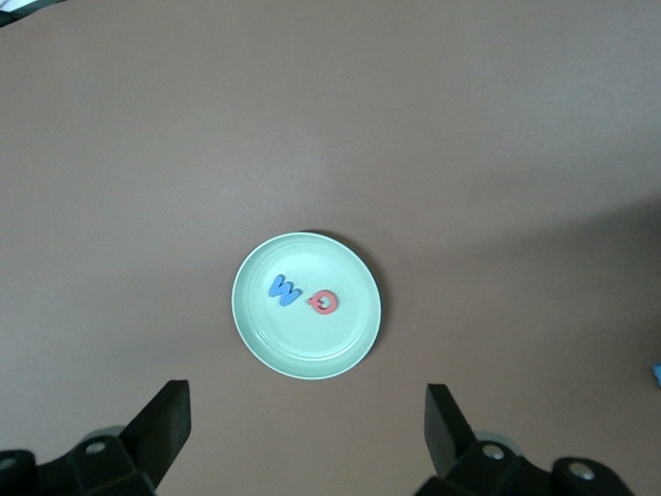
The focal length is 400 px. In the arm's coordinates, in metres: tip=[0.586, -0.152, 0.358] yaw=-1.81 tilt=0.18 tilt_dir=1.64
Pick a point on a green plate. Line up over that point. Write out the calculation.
Green plate: at (306, 338)
Spot straight below the gripper: (374, 259)
Offset right in the image ≈ -0.094 m
Offset up in the image ≈ -0.109 m
Image right, in the arm's axes = (cos(yaw), sin(yaw)) = (cos(-1.81), sin(-1.81)) = (-0.237, -0.972)
Image up, in the arm's axes = (-sin(yaw), cos(yaw)) = (0.972, -0.237)
Move = offset right × image right + offset up × image up = -0.094 × (-0.237, -0.972) + (-0.109) × (0.972, -0.237) = (-0.084, 0.117) m
Target = tip + move = (0.586, -0.152) + (-0.084, 0.117) = (0.502, -0.035) m
Length of the move = √((-0.084)² + 0.117²) = 0.144 m
Lined up before the move (within 0.02 m)? 0.144 ≥ 0.02, so no
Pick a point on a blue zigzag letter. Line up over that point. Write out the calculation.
Blue zigzag letter: at (281, 288)
Spot straight below the gripper: (374, 259)
Offset right in the image ≈ -0.125 m
Offset up in the image ≈ -0.039 m
Image right, in the arm's axes = (cos(yaw), sin(yaw)) = (cos(-1.81), sin(-1.81)) = (-0.237, -0.972)
Image up, in the arm's axes = (-sin(yaw), cos(yaw)) = (0.972, -0.237)
Move = offset right × image right + offset up × image up = -0.125 × (-0.237, -0.972) + (-0.039) × (0.972, -0.237) = (-0.008, 0.131) m
Target = tip + move = (0.586, -0.152) + (-0.008, 0.131) = (0.578, -0.021) m
Length of the move = √((-0.008)² + 0.131²) = 0.131 m
Lined up before the move (within 0.02 m)? 0.131 ≥ 0.02, so no
